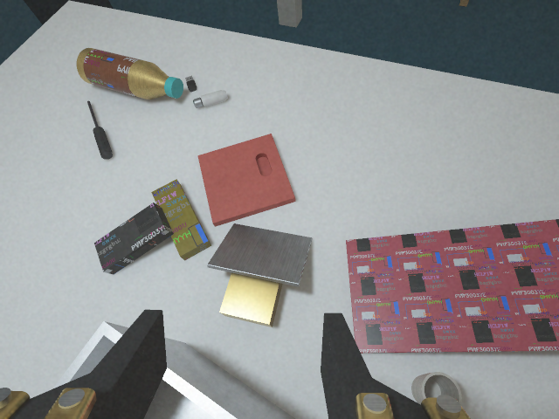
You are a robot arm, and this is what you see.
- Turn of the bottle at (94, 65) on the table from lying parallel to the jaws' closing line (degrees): 23
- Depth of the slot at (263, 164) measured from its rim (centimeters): 1
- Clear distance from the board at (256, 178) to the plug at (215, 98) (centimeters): 9
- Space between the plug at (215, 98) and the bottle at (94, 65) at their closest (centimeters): 2
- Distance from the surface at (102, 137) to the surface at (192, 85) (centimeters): 16
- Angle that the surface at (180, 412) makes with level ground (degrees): 0
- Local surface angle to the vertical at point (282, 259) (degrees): 60
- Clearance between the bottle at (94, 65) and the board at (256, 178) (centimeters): 11
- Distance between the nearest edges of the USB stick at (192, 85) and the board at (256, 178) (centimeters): 14
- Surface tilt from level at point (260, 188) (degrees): 0
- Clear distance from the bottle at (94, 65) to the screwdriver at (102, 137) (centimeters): 3
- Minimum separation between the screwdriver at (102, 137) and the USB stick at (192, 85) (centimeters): 15
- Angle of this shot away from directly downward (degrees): 27
